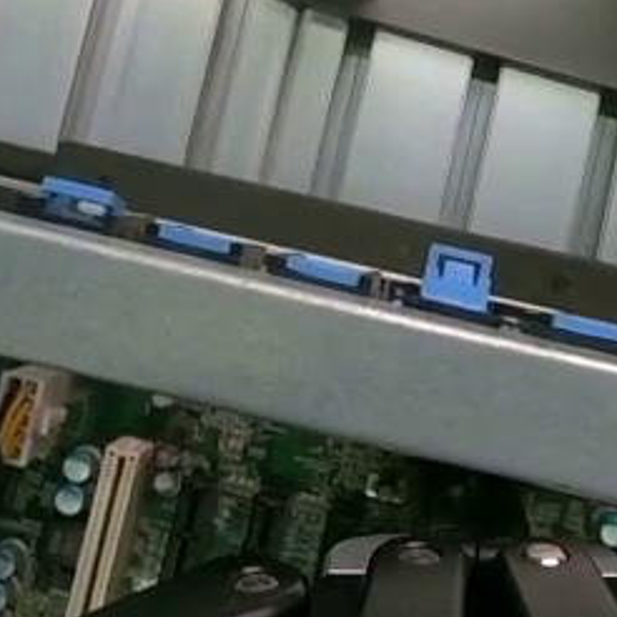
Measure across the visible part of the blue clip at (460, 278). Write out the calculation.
Real span ≈ 1.0 cm
Edge pixels: (426, 271), (489, 285)
Span in the image = sqrt((489 - 426)^2 + (285 - 271)^2) = 65 px
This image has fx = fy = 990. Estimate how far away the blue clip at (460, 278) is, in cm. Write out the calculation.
Depth = focal length * real span / span in the image = 990 * 1.0 / 65 = 15.2 cm
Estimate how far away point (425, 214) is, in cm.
29.4
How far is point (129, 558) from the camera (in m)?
0.268
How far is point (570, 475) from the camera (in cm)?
12.3
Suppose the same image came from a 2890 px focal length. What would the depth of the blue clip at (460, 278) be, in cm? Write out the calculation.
Depth = focal length * real span / span in the image = 2890 * 1.0 / 65 = 44.5 cm
